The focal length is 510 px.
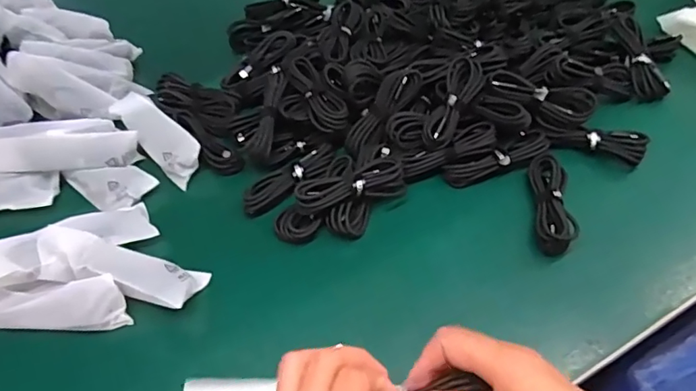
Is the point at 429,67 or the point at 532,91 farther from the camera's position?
the point at 429,67

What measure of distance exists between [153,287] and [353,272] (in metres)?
0.18

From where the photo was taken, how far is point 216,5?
2178mm

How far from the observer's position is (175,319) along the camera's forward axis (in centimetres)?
46.4

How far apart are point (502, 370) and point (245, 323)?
0.25 m

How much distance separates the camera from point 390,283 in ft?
1.57

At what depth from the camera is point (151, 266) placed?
45.9 cm

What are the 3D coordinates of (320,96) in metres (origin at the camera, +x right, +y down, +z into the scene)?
(-0.030, -0.108, 0.553)

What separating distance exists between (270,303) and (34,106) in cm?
41.5

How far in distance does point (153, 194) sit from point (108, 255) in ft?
0.35

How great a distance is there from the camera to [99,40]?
681mm

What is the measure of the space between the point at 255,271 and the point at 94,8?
1.77 meters

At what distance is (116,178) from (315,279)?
240mm

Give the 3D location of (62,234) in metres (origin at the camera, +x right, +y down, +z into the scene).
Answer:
(-0.259, 0.035, 0.460)

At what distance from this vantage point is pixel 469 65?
1.774 ft

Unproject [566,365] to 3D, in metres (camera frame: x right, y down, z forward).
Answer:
(0.174, 0.135, 0.404)

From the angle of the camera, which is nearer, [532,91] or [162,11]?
[532,91]

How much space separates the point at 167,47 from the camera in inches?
83.96

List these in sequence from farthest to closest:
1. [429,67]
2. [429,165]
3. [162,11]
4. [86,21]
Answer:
1. [162,11]
2. [86,21]
3. [429,67]
4. [429,165]

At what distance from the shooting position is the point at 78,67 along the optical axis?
2.056ft

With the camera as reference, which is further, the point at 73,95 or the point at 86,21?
the point at 86,21

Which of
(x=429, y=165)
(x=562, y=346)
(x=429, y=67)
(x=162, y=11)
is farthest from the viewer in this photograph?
(x=162, y=11)

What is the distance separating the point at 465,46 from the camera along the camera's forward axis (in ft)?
1.96
